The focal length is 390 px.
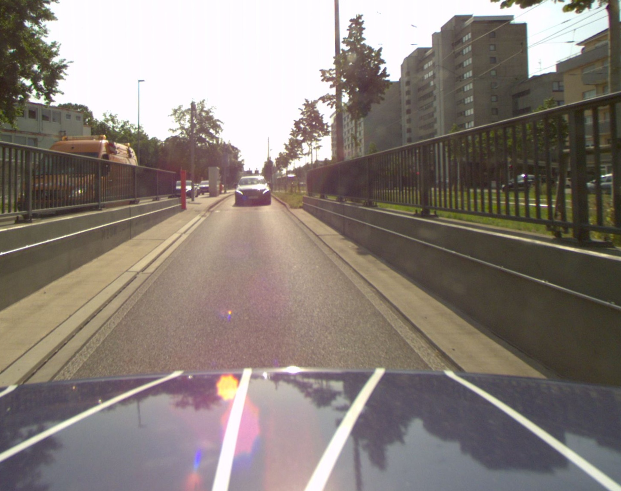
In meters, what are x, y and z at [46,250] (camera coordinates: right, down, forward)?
(-3.58, 0.11, 4.93)

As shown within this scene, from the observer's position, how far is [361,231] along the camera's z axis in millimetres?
7748

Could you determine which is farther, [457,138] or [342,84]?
[457,138]

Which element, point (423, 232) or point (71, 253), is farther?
point (71, 253)

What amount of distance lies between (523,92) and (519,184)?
94.9 metres

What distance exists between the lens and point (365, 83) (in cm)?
1324

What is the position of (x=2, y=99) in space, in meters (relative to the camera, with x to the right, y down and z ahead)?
(-18.77, -8.65, 20.26)

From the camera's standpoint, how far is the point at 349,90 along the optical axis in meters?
14.4

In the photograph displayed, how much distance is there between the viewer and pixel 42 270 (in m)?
4.83

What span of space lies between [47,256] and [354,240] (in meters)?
5.50

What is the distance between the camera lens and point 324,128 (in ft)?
76.3

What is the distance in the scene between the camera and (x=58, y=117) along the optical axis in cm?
3351

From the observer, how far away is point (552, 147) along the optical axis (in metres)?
3.24

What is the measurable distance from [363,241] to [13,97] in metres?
25.1

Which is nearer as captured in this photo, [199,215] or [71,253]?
[71,253]

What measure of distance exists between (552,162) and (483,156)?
0.95 m

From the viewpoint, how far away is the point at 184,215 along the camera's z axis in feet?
49.0

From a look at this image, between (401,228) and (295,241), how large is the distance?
12.7 ft

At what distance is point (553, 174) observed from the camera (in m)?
3.23

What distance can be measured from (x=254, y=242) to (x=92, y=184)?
3.87m

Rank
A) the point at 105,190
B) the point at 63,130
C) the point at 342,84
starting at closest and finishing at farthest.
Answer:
the point at 105,190 < the point at 342,84 < the point at 63,130

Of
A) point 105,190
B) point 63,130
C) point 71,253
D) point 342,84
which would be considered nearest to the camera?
point 71,253

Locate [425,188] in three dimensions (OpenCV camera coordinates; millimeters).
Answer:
(1482, -784, 5418)
